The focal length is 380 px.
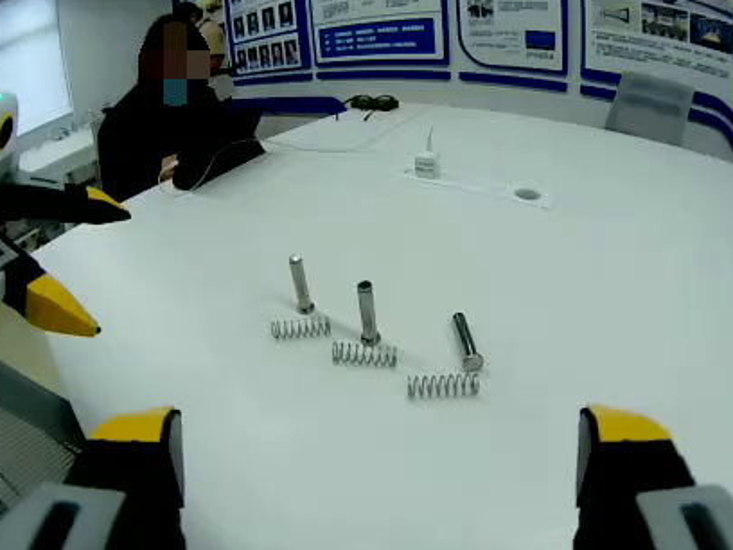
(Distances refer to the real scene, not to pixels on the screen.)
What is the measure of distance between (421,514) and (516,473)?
0.211 ft

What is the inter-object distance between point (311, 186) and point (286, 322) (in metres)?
0.339

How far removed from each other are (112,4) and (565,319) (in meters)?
5.181

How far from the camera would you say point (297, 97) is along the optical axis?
119.90 inches

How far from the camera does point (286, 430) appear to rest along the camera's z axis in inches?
9.76

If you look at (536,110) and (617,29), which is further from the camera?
(536,110)

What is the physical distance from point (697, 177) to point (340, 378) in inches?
32.10

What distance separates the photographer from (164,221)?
561mm

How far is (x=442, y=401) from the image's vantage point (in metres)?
0.258

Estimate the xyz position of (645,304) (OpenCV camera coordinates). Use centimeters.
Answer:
(27.6, 3.7, 30.1)

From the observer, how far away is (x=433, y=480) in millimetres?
207

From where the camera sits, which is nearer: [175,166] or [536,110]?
[175,166]

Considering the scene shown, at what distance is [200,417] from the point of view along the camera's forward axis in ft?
0.841

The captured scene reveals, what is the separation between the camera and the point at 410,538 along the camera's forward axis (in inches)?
6.97

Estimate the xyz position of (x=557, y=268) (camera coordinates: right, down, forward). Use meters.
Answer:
(0.204, -0.003, 0.368)

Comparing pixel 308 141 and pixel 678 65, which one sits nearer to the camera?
pixel 308 141

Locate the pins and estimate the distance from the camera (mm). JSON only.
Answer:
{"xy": [367, 311], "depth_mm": 293}

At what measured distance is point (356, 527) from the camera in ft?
0.609
